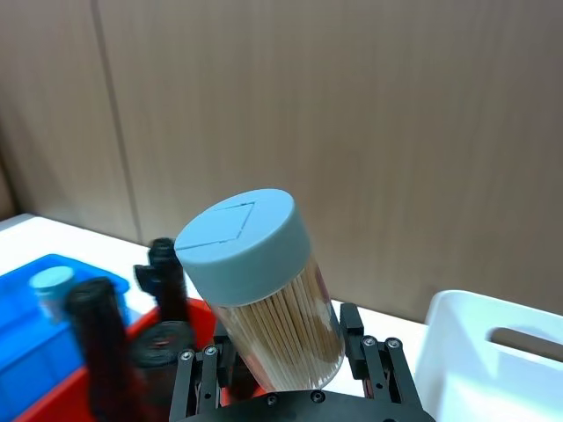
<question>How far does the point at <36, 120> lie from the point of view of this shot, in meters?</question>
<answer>0.697</answer>
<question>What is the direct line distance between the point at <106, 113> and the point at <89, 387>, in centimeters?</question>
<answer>46.4</answer>
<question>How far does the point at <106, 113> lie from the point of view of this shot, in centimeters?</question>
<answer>60.7</answer>
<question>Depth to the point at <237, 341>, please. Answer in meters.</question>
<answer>0.129</answer>
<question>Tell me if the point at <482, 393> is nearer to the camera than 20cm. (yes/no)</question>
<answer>No.</answer>
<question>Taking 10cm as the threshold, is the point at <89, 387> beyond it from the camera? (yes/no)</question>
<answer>Yes.</answer>
